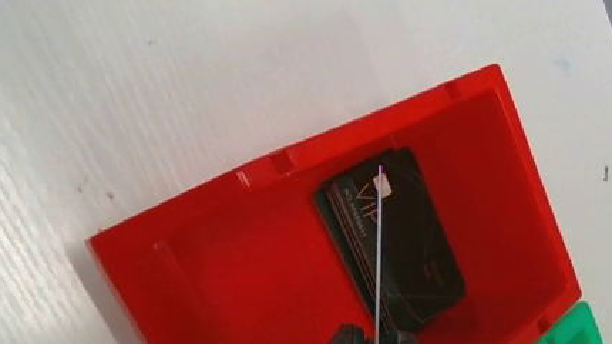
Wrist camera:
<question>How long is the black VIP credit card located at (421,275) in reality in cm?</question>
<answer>8.7 centimeters</answer>
